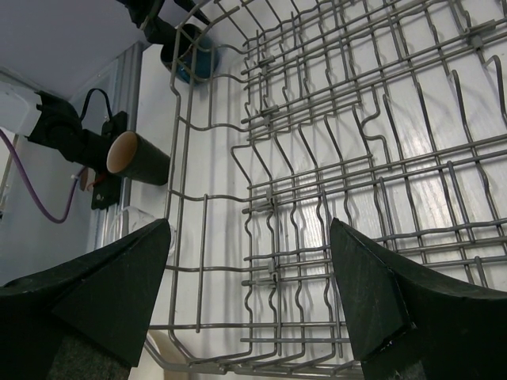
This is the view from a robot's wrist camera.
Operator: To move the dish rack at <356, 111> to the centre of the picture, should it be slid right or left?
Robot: Left.
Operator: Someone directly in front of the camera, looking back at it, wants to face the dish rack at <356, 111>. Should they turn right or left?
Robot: Left.
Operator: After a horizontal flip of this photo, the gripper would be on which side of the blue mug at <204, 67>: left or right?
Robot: Left.
